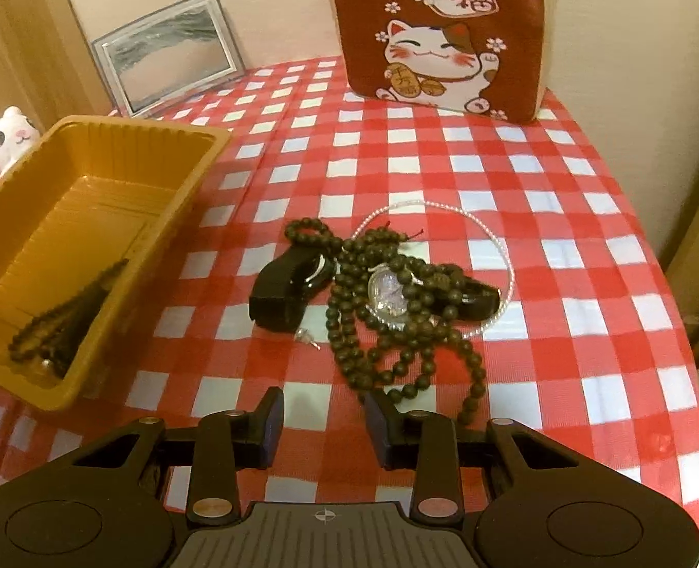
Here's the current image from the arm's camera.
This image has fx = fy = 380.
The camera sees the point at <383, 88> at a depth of 41.6 cm.
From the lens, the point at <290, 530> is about 4.9 cm away.
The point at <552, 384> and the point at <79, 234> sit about 39.8 cm from each other.
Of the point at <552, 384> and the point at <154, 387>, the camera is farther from the point at <154, 387>.
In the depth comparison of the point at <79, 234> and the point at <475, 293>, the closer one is the point at <475, 293>.
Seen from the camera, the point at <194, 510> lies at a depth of 5.2 cm.
